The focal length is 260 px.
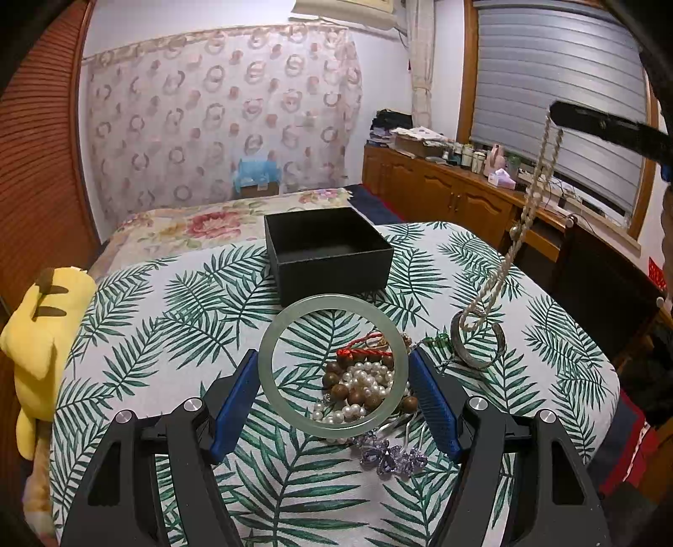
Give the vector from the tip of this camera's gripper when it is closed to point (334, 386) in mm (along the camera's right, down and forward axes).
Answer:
(-1, 41, 55)

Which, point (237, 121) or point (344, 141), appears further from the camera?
point (344, 141)

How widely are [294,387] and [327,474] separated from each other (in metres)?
0.078

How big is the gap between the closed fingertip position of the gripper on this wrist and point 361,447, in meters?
0.081

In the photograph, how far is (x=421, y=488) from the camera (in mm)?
134

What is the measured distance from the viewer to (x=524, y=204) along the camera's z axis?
0.997 meters

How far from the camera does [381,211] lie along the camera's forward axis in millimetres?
1273

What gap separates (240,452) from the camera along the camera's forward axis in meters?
0.149

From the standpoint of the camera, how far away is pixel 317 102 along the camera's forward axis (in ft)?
5.672

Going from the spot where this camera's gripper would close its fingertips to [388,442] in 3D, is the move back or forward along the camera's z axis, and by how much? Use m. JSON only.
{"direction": "forward", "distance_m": 0.021}

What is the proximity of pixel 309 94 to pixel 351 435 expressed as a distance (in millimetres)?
2259

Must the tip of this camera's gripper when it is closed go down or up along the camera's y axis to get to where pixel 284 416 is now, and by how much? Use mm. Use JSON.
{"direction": "down", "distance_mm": 22}

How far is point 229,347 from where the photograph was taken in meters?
0.225

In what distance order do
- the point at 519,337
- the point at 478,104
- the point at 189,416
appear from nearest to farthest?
the point at 189,416 → the point at 519,337 → the point at 478,104

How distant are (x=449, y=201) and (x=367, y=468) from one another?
1.613 meters

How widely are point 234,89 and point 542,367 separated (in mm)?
2238

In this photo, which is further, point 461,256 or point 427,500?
point 461,256

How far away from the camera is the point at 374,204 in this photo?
1.347 meters

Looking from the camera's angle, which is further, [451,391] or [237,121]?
[237,121]

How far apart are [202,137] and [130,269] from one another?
1810 mm

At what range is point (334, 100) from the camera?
175.1 cm

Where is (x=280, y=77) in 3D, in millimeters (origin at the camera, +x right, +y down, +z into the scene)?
(-438, -1631, 1501)

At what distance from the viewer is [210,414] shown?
0.067 m

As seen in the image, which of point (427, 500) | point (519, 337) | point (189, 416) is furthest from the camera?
point (519, 337)

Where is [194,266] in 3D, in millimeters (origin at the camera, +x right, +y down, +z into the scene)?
(-199, -28, 322)

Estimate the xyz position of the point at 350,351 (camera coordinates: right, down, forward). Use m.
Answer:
(0.012, 0.053, 0.206)

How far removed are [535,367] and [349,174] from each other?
2.343 meters
